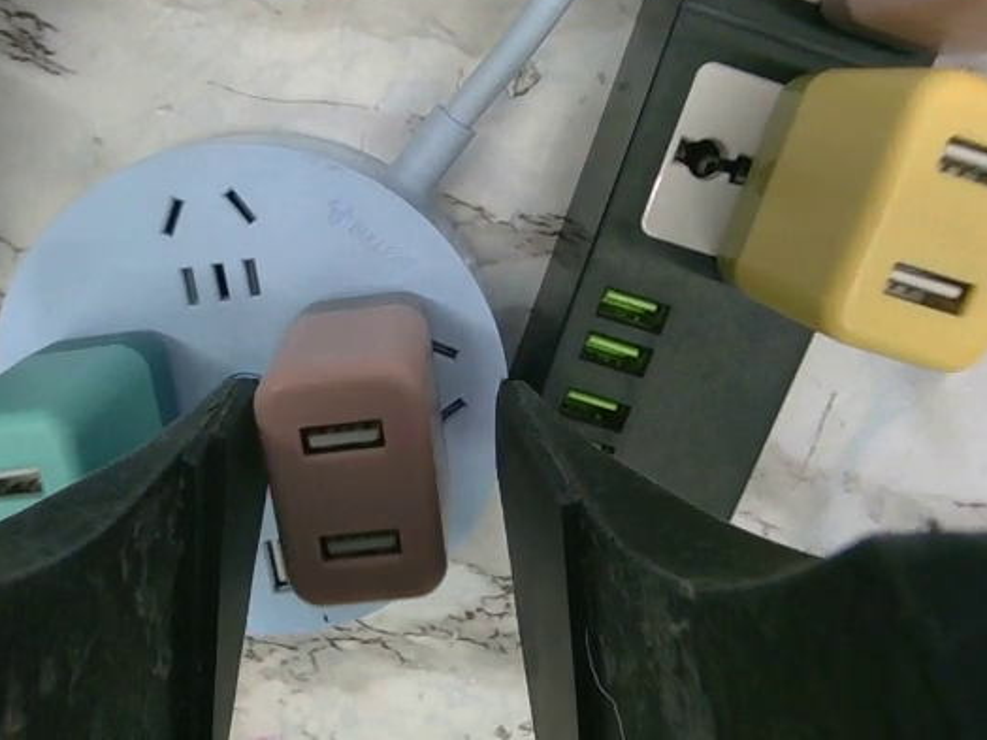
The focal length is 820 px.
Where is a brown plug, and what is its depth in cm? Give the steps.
Position in the image: (353, 447)
Edge pixels: (265, 459), (440, 442)
Span in the image = √((440 - 265)² + (459 - 442)²) = 176 px
Real span ≈ 2.6 cm
Depth = focal length × real span / span in the image = 820 × 2.6 / 176 = 12.1 cm
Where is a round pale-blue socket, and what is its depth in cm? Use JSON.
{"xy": [170, 260], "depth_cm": 16.0}
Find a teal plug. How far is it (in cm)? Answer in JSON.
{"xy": [48, 430], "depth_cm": 12.2}
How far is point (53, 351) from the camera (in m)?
0.151
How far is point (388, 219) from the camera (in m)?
0.158
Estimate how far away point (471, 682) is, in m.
0.216
